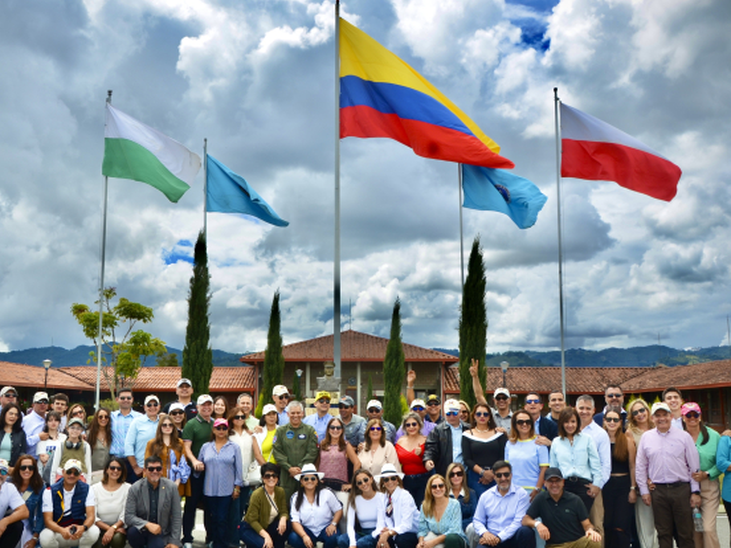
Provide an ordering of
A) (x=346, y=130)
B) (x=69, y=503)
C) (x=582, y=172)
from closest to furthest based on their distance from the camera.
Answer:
(x=69, y=503), (x=346, y=130), (x=582, y=172)

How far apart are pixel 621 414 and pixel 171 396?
1391 inches

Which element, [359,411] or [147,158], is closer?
[147,158]

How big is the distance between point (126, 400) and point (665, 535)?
660 centimetres

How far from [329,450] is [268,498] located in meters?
0.93

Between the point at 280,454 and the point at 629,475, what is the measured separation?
4.05 m

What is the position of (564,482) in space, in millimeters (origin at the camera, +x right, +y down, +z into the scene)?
(2147, 2254, 7343)

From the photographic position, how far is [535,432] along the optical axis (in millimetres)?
8179

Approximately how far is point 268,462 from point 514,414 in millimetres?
3088

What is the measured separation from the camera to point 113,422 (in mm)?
8699

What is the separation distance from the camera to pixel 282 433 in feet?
27.2

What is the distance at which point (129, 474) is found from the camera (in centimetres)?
822

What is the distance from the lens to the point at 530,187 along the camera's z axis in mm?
13607

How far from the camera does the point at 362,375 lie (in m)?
37.4

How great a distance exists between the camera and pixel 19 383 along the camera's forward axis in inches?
1252

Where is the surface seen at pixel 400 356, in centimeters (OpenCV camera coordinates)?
(163, 389, 3158)

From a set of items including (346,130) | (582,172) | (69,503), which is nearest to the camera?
(69,503)

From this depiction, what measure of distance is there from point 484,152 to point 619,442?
206 inches

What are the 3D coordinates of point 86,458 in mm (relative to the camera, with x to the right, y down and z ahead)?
(-3408, 2258, 8015)

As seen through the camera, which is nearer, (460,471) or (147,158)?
(460,471)

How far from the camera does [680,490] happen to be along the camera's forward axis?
7345 millimetres

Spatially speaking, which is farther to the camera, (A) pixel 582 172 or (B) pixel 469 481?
(A) pixel 582 172

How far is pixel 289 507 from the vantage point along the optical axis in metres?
8.05
